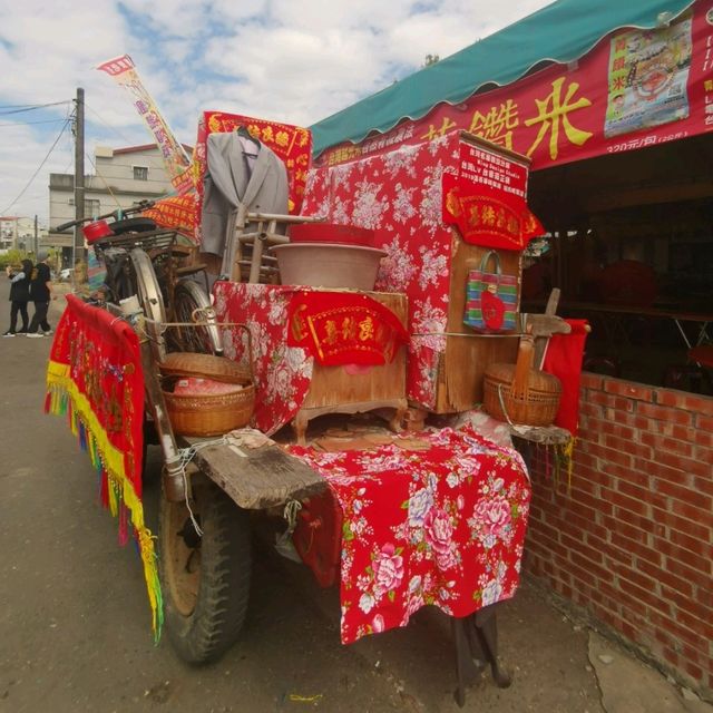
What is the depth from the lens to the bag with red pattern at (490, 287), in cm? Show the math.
Opposite edges: (494, 250), (487, 332)
Actual size across the view ~ 39.4 cm
Apparent size = sqrt((494 - 487)**2 + (332 - 250)**2) = 82 px
Focal length ~ 500 px
Depth = focal length * actual size / apparent size = 500 * 39.4 / 82 = 240.2 cm
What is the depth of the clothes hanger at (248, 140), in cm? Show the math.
Opposite edges: (236, 130), (258, 155)
Actual size across the view ~ 25.5 cm
Apparent size = sqrt((258 - 236)**2 + (155 - 130)**2) = 33 px
Depth = focal length * actual size / apparent size = 500 * 25.5 / 33 = 386.4 cm
